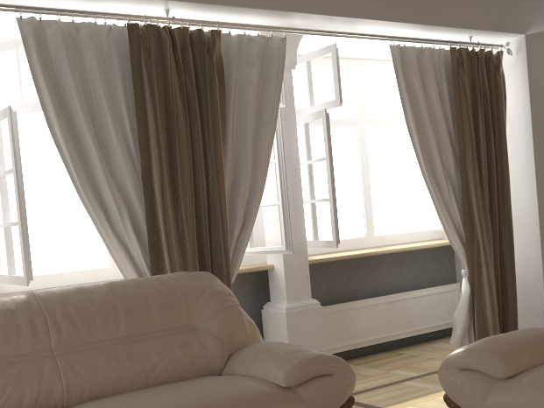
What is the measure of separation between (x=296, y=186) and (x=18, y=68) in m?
1.84

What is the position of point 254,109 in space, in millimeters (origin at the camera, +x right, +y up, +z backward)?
(-100, 549, -4591)

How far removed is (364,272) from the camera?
19.4 feet

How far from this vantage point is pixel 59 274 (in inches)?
189

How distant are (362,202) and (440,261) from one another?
2.86 ft

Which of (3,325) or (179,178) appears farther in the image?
(179,178)

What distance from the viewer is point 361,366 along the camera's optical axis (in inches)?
215

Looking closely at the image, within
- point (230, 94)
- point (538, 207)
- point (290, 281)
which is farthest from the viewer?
point (538, 207)

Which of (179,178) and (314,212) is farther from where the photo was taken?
(314,212)

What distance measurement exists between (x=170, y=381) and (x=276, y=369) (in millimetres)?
503

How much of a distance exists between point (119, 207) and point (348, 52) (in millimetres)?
2493

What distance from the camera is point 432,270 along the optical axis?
6.29 meters

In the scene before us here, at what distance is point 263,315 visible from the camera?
17.2 ft

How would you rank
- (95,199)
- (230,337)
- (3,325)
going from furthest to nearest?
(95,199), (230,337), (3,325)

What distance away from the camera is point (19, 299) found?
324 cm

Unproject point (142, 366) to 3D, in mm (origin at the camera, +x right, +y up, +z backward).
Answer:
(-536, -674, -3233)

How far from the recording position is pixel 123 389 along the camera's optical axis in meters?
3.21

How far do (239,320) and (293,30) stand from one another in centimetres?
198

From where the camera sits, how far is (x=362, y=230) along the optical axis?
6.11m

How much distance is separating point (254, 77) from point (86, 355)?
2087mm

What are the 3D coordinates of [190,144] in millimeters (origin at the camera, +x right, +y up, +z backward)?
(-446, 324, -4336)

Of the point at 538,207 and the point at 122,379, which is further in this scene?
the point at 538,207

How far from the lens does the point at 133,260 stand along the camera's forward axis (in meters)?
4.20
